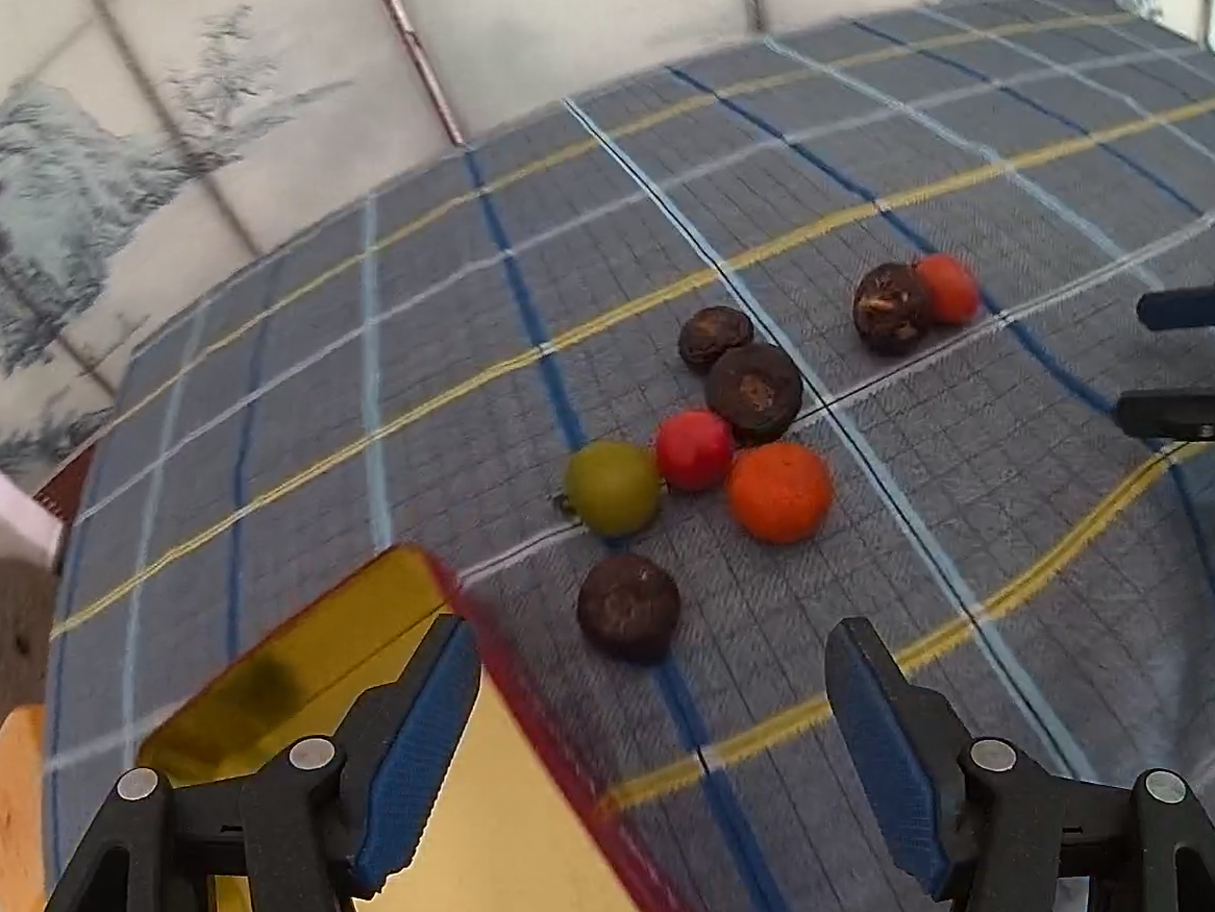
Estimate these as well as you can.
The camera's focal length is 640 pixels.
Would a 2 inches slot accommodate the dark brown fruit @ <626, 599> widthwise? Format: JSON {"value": true}
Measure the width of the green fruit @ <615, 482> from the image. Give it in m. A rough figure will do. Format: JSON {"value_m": 0.04}
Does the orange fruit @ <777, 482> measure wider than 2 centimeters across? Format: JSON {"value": true}
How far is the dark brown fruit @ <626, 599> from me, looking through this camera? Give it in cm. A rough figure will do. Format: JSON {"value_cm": 21}
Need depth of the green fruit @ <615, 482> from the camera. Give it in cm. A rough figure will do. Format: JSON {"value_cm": 23}
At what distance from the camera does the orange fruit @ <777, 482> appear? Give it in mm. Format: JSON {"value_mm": 218}
